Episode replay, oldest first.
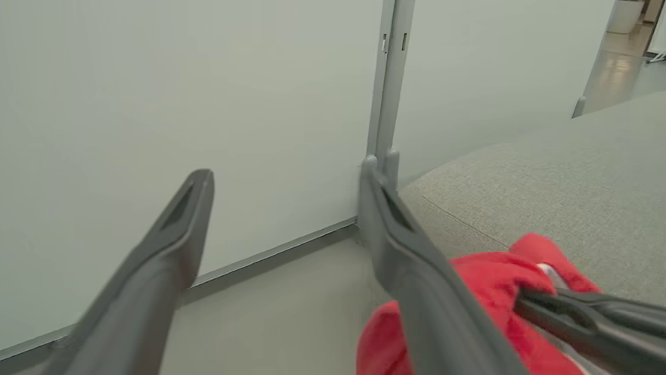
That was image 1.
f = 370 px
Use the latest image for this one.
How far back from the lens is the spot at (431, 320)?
about 7.2cm
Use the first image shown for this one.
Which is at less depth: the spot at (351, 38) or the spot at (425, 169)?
the spot at (351, 38)
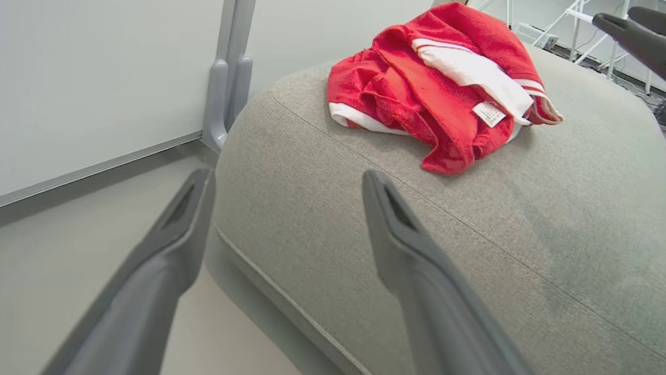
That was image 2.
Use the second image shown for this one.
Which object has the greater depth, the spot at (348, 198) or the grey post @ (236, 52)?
the grey post @ (236, 52)
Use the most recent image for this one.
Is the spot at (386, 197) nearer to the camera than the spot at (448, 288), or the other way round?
the spot at (448, 288)
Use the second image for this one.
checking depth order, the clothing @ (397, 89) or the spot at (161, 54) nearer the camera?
the clothing @ (397, 89)
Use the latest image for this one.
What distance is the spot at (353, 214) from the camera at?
about 38.7cm
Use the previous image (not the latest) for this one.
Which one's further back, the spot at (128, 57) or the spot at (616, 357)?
the spot at (128, 57)
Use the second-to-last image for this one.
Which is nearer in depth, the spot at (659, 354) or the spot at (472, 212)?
the spot at (659, 354)
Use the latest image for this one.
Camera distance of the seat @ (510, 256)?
about 34.9cm
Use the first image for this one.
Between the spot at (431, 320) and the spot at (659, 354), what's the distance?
about 10.3cm
